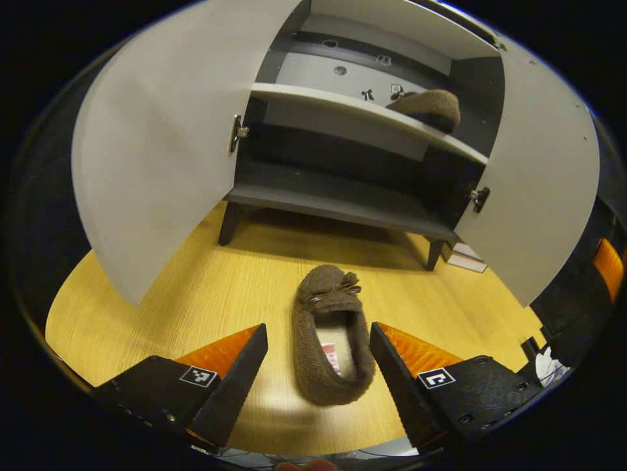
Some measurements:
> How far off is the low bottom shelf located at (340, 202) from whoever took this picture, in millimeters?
Looks like 382 millimeters.
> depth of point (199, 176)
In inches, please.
Around 8 inches.
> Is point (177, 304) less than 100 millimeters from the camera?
Nope.
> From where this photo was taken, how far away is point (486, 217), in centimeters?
Depth: 29 centimeters.
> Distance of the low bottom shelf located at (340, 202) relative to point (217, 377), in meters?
Best guess: 0.36 meters.
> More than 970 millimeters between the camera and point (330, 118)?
Nope.
